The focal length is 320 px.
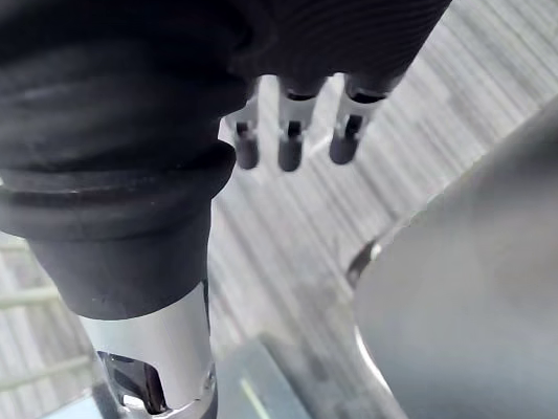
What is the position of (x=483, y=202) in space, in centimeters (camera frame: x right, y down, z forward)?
(10.1, -0.3, 15.5)

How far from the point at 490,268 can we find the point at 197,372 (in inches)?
5.27

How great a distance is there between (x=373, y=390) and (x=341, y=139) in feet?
2.07

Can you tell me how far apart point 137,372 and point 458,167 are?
2.045 feet

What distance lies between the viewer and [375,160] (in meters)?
0.63

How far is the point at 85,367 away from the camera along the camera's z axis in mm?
992

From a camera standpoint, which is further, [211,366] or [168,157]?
[211,366]

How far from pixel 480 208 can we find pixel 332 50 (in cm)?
11.9

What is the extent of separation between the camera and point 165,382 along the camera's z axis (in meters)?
0.07

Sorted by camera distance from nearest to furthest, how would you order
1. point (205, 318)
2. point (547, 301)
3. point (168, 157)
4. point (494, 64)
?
point (168, 157) < point (205, 318) < point (547, 301) < point (494, 64)

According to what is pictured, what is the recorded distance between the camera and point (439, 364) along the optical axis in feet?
0.53

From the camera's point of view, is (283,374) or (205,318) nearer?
(205,318)

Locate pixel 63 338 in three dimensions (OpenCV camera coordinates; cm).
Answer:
(-73.3, 43.9, 108.9)

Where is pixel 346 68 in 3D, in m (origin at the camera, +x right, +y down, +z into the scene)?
(0.021, -0.044, 0.099)

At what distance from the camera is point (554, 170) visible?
0.431ft

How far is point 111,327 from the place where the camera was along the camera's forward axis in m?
0.07

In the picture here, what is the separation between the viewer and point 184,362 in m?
0.07

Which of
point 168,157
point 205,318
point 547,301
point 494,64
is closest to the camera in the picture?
point 168,157

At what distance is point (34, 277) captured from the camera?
109.3cm

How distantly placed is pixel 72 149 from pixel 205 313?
0.05 meters

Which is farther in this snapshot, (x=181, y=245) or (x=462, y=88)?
(x=462, y=88)

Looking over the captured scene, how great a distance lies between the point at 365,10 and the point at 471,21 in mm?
649

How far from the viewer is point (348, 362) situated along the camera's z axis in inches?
25.97
